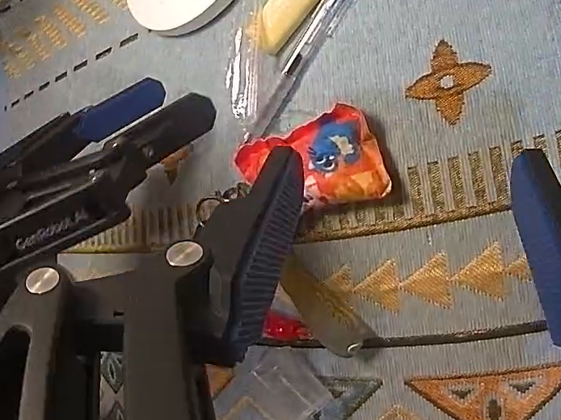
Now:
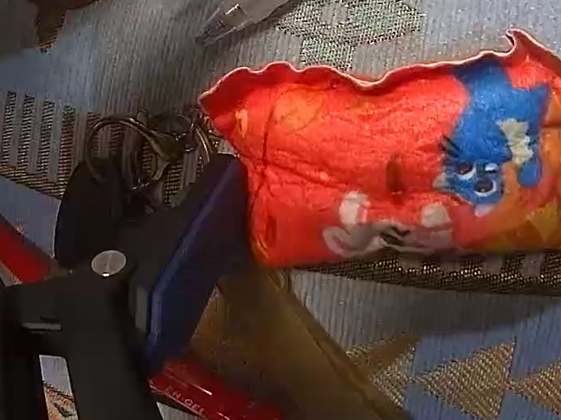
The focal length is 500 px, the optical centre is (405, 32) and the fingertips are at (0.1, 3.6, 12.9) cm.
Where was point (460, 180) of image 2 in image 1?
[318, 164]
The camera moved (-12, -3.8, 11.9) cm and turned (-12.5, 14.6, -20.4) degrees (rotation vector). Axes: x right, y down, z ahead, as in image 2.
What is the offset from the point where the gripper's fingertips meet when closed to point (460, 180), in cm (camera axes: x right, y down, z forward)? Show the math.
Same point in image 1: (318, 164)
Lens distortion: small
Corrected for the turn = (318, 164) rotated by (12.5, -14.6, 20.4) degrees = (159, -4)
Disparity in x = 159 - 460 = -301 px
Pixels from centre = 159 - 405 = -246 px
Depth = (focal length * move right - pixels from centre * move ahead) / disparity = (500 * (-12) - (-246) * 11.9) / (-301) = (-6000 - (-2927.4)) / (-301) = -3072.6 / (-301) = 10.2 cm
Right of the camera = (x - centre x) * depth / focal length = (460 - 405) * 10.2 / 500 = 1.1 cm
Down from the camera = (y - centre y) * depth / focal length = (180 - 32) * 10.2 / 500 = 3.0 cm
Offset = (right, down, depth) - fingertips = (1.1, 3.0, 10.2) - (0.1, 3.6, 12.9) = (1.0, -0.6, -2.7) cm
Would closing now pinch that exact spot? maybe
